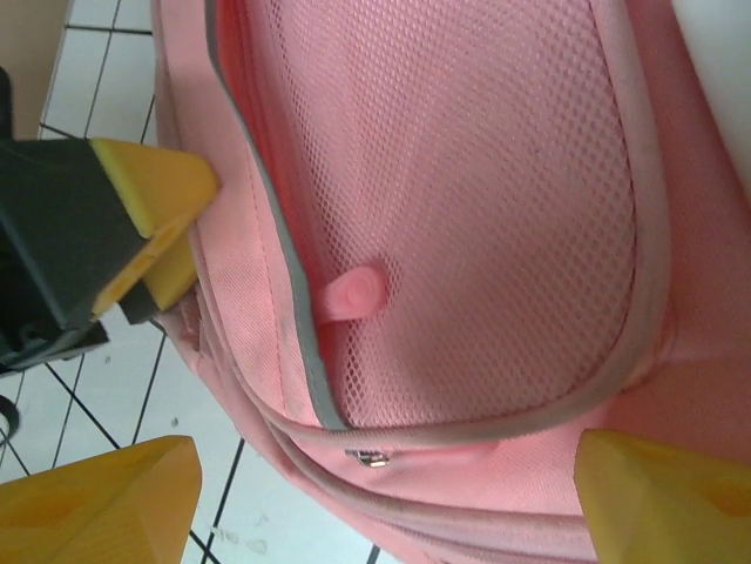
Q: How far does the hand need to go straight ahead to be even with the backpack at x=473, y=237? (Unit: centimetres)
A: around 2.6 centimetres
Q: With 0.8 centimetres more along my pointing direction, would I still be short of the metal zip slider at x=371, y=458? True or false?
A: true
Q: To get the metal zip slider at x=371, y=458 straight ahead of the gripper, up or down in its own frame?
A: down
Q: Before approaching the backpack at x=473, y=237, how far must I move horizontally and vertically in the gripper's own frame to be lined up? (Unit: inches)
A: 0.7 inches right, 1.5 inches up
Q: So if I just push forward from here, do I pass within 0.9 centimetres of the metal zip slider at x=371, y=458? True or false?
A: false
